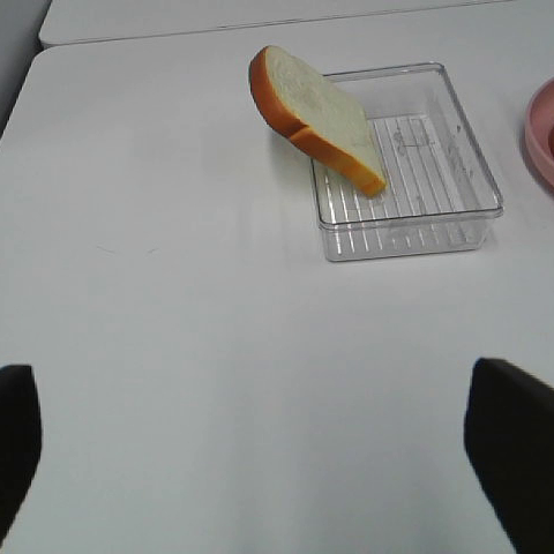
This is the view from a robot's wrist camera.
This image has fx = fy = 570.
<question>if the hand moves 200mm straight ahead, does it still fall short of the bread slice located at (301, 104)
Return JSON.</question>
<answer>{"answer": true}</answer>
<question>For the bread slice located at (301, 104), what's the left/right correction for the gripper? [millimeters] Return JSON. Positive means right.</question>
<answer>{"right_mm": 44}</answer>
